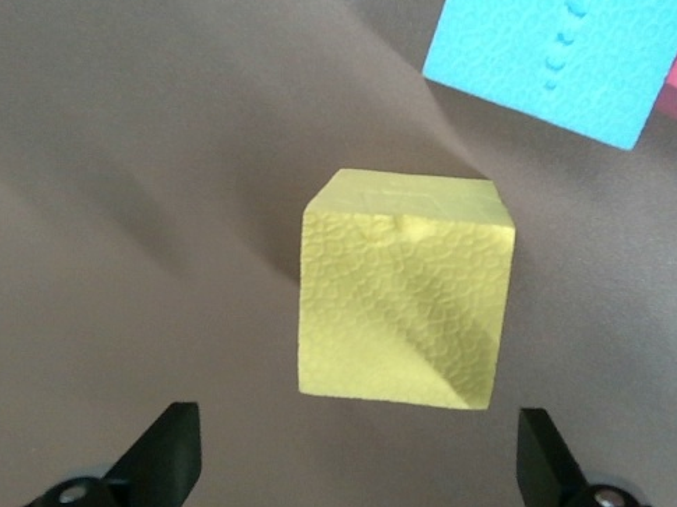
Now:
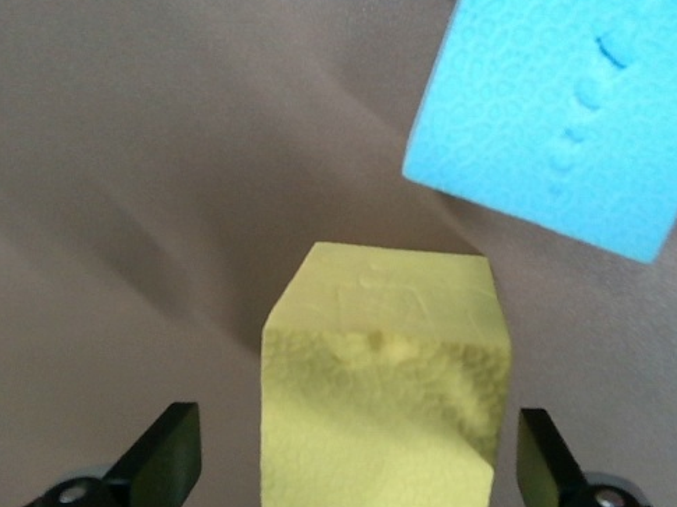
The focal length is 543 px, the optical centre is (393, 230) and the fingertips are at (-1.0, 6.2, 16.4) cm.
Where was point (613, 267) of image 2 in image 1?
[603, 191]
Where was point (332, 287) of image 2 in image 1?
[358, 192]
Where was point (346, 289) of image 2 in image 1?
[371, 194]
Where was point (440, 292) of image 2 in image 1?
[452, 198]
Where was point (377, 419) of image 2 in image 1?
[399, 293]
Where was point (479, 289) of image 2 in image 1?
[486, 197]
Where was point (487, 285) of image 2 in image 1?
[493, 195]
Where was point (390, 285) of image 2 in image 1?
[408, 193]
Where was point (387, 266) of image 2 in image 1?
[404, 183]
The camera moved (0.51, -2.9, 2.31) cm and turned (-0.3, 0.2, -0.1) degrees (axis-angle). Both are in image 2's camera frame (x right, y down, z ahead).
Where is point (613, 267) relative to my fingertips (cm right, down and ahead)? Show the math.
Same point in image 1: (603, 191)
Lens distortion: small
Without the rotation = (603, 191) rotated by (0.3, -0.2, 0.1) degrees = (601, 189)
Parallax in y = 189 - 267 = -78 px
Pixels from centre = 189 - 230 = -41 px
Depth = (focal length * move down - pixels from centre * move ahead) / parallax = (543 * (-2.9) - (-41) * 2.31) / (-78) = (-1574.7 - (-94.71)) / (-78) = -1479.99 / (-78) = 19.0 cm
Right of the camera = (x - centre x) * depth / focal length = (613 - 393) * 19.0 / 543 = 7.7 cm
Down from the camera = (y - centre y) * depth / focal length = (267 - 230) * 19.0 / 543 = 1.3 cm
From the fingertips = (right, down, depth) - fingertips = (7.7, 1.3, 19.0) - (-1.0, 6.2, 16.4) = (8.7, -4.9, 2.6) cm
Between the fingers? no
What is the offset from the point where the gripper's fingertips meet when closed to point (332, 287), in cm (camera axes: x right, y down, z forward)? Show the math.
Same point in image 1: (358, 192)
Lens distortion: small
Without the rotation = (358, 192) rotated by (0.3, -0.2, 0.1) degrees = (356, 189)
Parallax in y = 189 - 287 = -98 px
Pixels from centre = 189 - 230 = -41 px
Depth = (focal length * move down - pixels from centre * move ahead) / parallax = (543 * (-2.9) - (-41) * 2.31) / (-98) = (-1574.7 - (-94.71)) / (-98) = -1479.99 / (-98) = 15.1 cm
Right of the camera = (x - centre x) * depth / focal length = (332 - 393) * 15.1 / 543 = -1.7 cm
Down from the camera = (y - centre y) * depth / focal length = (287 - 230) * 15.1 / 543 = 1.6 cm
From the fingertips = (right, down, depth) - fingertips = (-1.7, 1.6, 15.1) - (-1.0, 6.2, 16.4) = (-0.7, -4.6, -1.3) cm
Between the fingers? no
